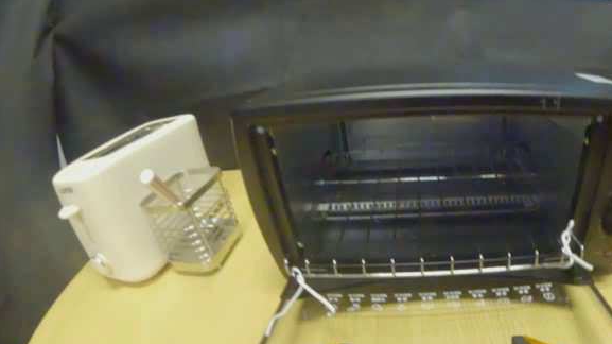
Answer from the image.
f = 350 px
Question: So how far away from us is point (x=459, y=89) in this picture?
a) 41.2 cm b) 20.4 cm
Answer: b

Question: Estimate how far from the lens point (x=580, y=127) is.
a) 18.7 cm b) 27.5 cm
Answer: a

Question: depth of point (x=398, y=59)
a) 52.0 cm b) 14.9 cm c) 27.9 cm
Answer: a

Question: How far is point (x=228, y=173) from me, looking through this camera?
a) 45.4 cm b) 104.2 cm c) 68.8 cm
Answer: c

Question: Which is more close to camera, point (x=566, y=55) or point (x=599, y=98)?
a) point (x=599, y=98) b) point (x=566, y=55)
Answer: a

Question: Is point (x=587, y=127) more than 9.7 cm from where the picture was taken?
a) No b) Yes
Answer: b

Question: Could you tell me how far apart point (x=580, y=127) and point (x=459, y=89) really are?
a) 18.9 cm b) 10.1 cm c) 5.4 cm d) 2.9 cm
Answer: b

